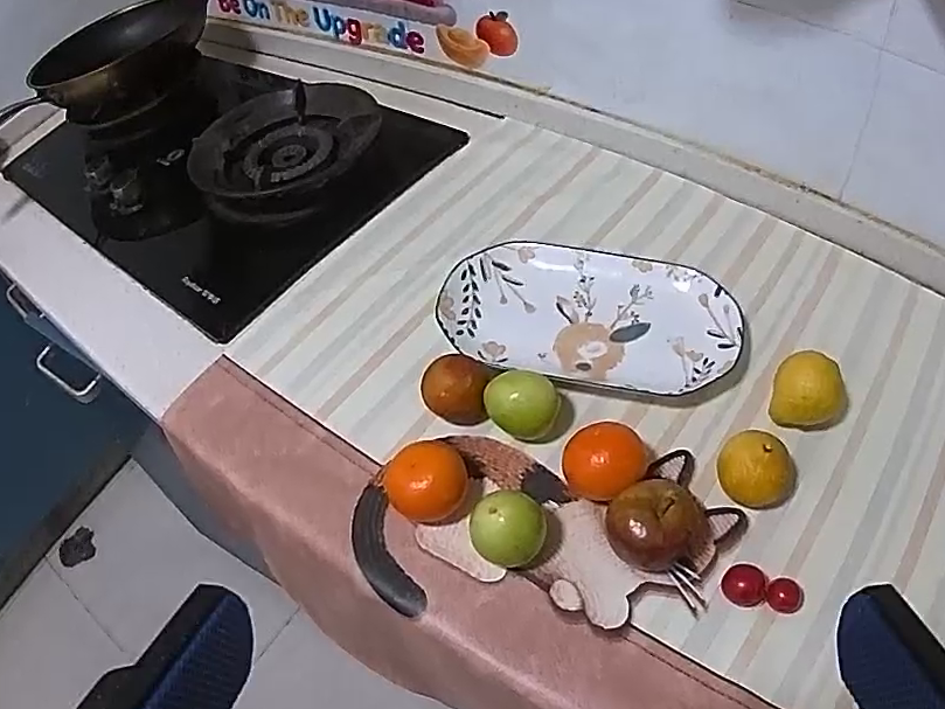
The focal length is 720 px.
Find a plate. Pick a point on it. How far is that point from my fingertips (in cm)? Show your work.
Where the fingertips would meet: pixel (538, 566), depth ≈ 13.1 cm
Plate: pixel (558, 311), depth ≈ 64.6 cm
Forward = object depth − fingertip depth = 64.6 − 13.1 = 51.5 cm
Right of the fingertips ≈ 1.7 cm
Down from the fingertips ≈ -9.8 cm
Distance = √(forward² + right² + down²) = √(51.5² + 1.7² + (-9.8)²) = 52.5 cm
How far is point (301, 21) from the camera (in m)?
0.947
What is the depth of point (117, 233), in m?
0.758
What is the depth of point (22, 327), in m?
1.035
